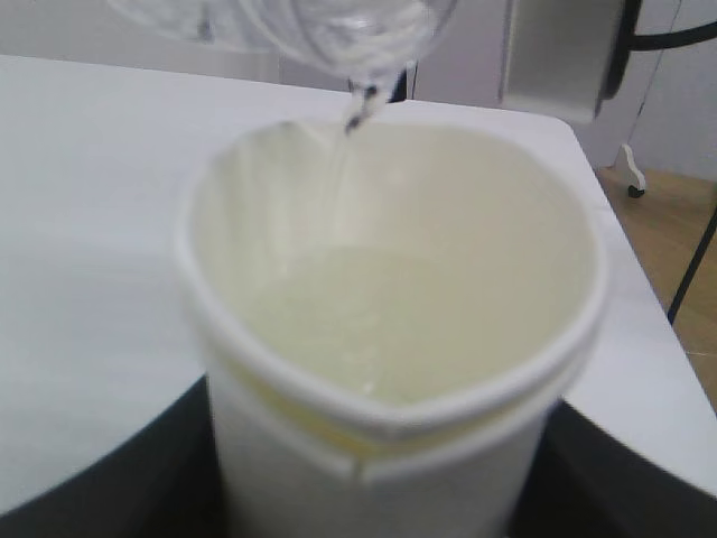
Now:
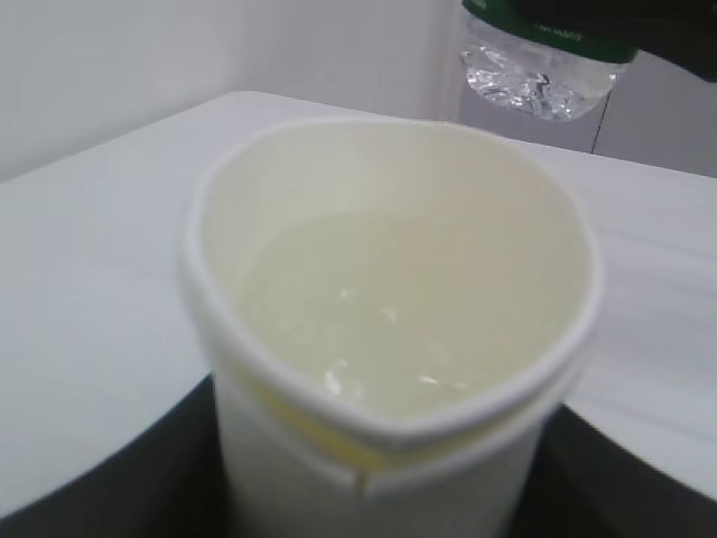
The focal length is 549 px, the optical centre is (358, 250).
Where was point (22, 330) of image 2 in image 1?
out of view
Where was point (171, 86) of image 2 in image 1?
out of view
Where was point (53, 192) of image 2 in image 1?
out of view
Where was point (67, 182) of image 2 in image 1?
out of view
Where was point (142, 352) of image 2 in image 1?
out of view
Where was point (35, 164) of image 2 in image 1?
out of view
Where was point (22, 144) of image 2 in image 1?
out of view
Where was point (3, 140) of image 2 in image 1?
out of view
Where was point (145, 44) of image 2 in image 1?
out of view
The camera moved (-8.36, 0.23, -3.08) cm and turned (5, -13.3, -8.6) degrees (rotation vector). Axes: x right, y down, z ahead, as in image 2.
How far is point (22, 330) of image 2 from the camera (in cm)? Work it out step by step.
Match in image 1: out of view, so can't triangulate
Estimated depth ≈ 27.9 cm
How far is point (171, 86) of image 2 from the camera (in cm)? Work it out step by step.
Match in image 1: out of view, so can't triangulate
Estimated depth ≈ 56.0 cm
